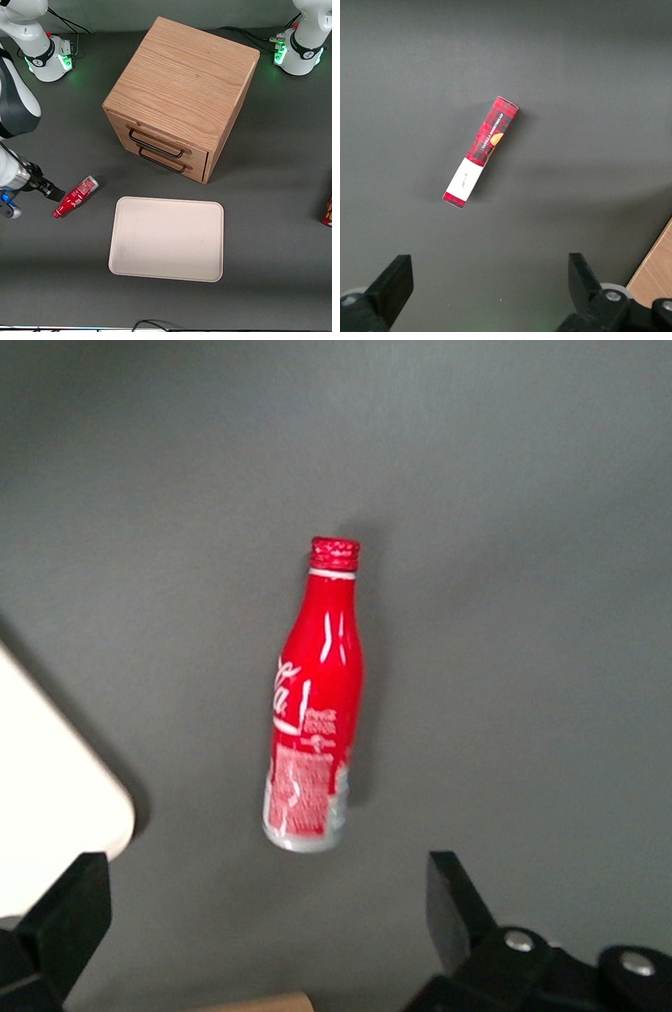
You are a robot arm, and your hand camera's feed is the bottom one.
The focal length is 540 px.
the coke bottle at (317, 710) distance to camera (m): 0.297
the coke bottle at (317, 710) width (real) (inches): 2.0
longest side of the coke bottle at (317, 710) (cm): 18.0
